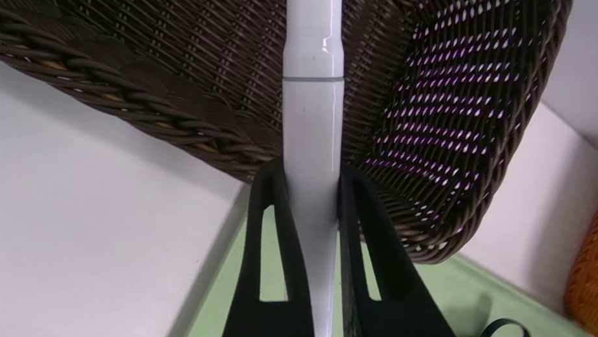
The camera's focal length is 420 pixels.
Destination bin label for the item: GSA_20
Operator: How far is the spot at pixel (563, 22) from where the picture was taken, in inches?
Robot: 9.4
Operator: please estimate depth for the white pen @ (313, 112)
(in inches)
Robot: 4.6
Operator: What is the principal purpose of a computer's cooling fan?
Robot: A cooling fan moves air through the computer to carry heat away from its components.
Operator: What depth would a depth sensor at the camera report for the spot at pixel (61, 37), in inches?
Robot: 6.3
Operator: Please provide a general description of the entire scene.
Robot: A black two-fingered gripper grasps a slender white object in the centre of the view. Behind it, a dark brown woven basket occupies the upper part of the photo, with white and pale green surfaces around it. Part of an orange-brown object is visible at the right edge.
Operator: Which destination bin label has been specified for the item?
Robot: GSA_20
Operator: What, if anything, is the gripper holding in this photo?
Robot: The gripper is holding a white, pen-like object, which appears to be a capped marker or pen.
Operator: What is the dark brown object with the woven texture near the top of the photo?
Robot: It is a wicker-style basket.
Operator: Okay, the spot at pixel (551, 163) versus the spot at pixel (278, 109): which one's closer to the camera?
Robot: spot at pixel (278, 109)
